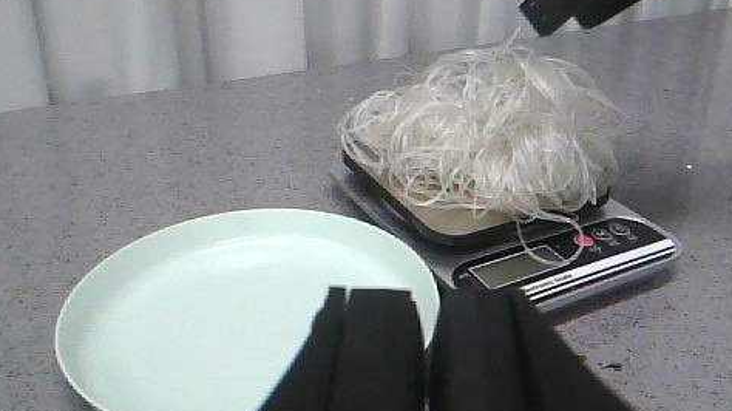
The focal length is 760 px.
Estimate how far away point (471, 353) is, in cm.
10.0
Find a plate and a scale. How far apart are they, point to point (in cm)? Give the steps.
Plate: at (176, 337), depth ~ 38.0 cm
Scale: at (471, 252), depth ~ 42.6 cm
Gap in the image plane ~ 15.5 cm
Depth gap = 42.6 - 38.0 = 4.6 cm
Total distance = sqrt(gap in the image plane**2 + depth gap**2) = sqrt(15.5**2 + 4.6**2) = 16.2 cm
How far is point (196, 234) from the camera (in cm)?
44.5
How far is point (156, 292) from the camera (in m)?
0.412
